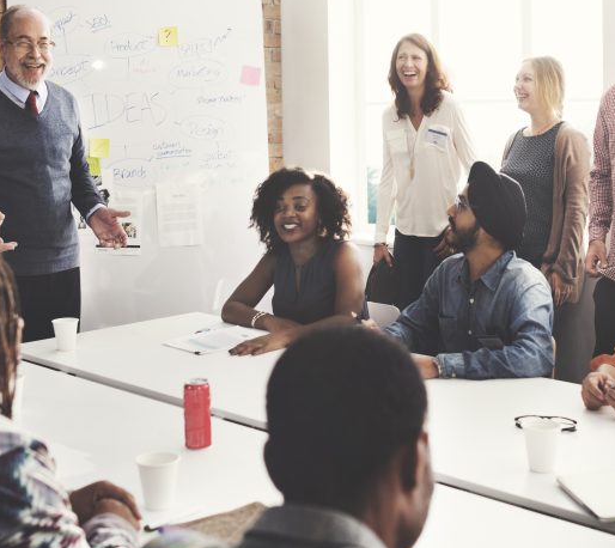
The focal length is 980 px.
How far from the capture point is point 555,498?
1873 mm

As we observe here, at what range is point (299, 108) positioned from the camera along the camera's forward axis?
20.1 ft

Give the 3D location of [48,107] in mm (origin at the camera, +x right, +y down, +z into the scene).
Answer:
(-1061, -683, 4055)

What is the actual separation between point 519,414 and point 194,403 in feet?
2.71

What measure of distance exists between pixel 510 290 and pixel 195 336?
1.14 meters

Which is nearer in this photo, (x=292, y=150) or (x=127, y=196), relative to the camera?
(x=127, y=196)

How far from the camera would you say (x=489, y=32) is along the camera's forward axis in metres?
5.29

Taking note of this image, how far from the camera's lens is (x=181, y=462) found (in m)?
2.16

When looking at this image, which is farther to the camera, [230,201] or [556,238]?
[230,201]

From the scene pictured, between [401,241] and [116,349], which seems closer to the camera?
[116,349]

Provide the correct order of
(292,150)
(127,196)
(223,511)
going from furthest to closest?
(292,150) > (127,196) > (223,511)

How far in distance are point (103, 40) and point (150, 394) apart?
9.42ft

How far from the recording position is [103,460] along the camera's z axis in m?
2.20

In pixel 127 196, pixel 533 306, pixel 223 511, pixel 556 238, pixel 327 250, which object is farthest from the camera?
pixel 127 196

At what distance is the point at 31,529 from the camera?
1.17 meters

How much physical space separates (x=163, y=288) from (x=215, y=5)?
1.57 meters

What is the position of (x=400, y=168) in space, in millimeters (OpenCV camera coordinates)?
(472, -538, 4981)

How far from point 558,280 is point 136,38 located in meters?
2.54

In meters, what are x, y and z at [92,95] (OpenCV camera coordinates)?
(-1.11, -0.92, 5.11)

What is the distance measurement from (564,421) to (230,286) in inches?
135

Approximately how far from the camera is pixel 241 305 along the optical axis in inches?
147

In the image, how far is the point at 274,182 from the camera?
381 centimetres

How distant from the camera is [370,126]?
6.06m
